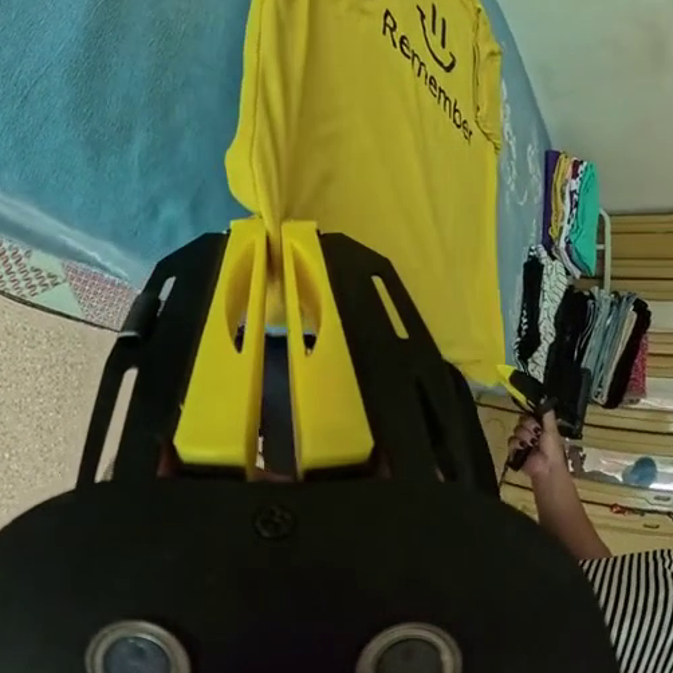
The camera's distance to the point at 134,235 comes out to 256 mm.
The camera is separated from the point at 570,243 by 1400 mm.
The direct distance between the point at 392,154 and the point at 514,152 works out to 793 mm.
In this image, the depth of the point at 67,321 is roughly 757 mm.
The depth gap between the point at 95,157 and the farther point at 392,154 is 261 mm.
From the lens, the point at 514,152 is about 1015 mm away.
The z-distance from the camera to the point at 455,527 is 59 mm.
